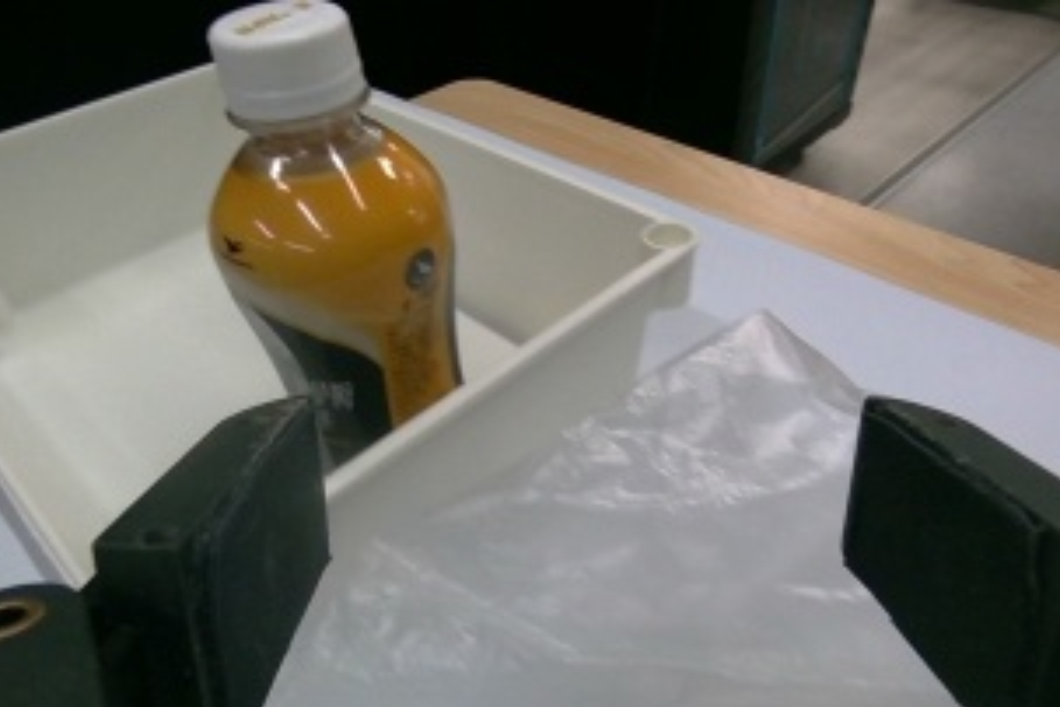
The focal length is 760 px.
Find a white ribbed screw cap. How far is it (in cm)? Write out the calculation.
Position in the image: (285, 54)
Endpoints: (217, 76), (356, 42)
Span in the image = √((356 - 217)² + (76 - 42)²) = 143 px
Actual span ≈ 3.0 cm
Depth = focal length × actual span / span in the image = 760 × 3.0 / 143 = 15.9 cm
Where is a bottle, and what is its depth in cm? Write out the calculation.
Position in the image: (330, 222)
Endpoints: (221, 273), (426, 161)
Span in the image = √((426 - 221)² + (273 - 161)²) = 234 px
Actual span ≈ 5.6 cm
Depth = focal length × actual span / span in the image = 760 × 5.6 / 234 = 18.2 cm
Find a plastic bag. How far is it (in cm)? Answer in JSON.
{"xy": [603, 659], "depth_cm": 22.9}
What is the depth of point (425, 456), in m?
0.204
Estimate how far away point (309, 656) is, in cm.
23.1
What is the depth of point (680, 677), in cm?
22.4
